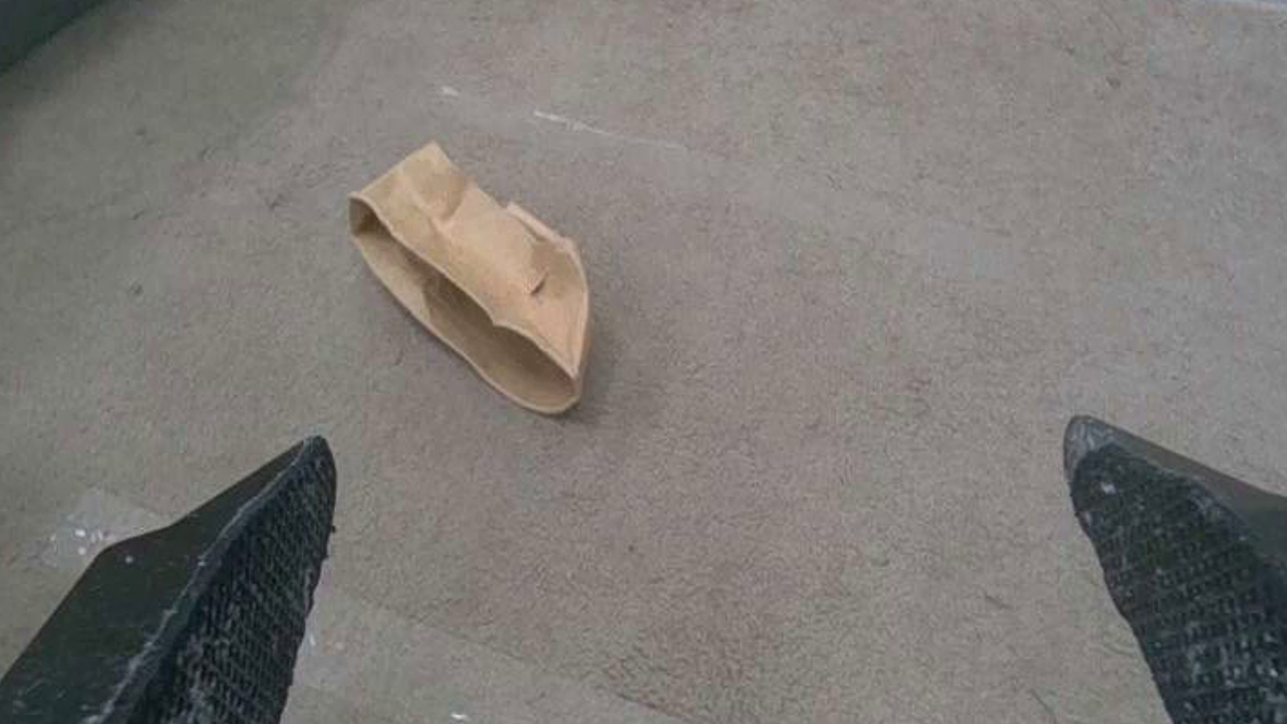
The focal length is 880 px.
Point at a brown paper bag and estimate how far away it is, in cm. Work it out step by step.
Pixel: (475, 268)
Endpoints: (380, 178), (585, 361)
Span in the image = √((585 - 380)² + (361 - 178)²) = 275 px
Real span ≈ 18.3 cm
Depth = focal length · real span / span in the image = 880 · 18.3 / 275 = 58.6 cm
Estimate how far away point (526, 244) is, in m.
0.58
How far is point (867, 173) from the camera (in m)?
0.72
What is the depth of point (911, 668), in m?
0.47
